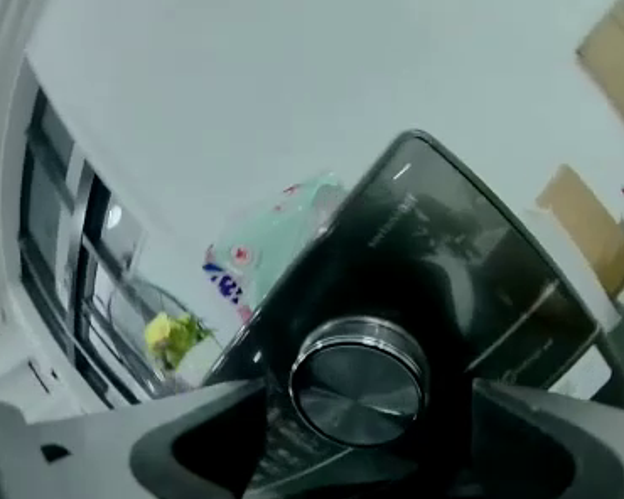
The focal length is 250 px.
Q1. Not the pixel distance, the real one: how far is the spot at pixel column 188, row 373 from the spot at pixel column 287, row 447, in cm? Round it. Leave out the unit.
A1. 34

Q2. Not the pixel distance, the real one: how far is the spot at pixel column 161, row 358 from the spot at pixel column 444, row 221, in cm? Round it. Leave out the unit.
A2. 49

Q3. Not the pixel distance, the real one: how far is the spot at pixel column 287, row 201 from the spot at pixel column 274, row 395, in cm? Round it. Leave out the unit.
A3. 17

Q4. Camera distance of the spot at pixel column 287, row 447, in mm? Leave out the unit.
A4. 141

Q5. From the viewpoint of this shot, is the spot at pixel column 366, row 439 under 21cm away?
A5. Yes.

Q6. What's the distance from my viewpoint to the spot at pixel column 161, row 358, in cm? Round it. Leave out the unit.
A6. 41

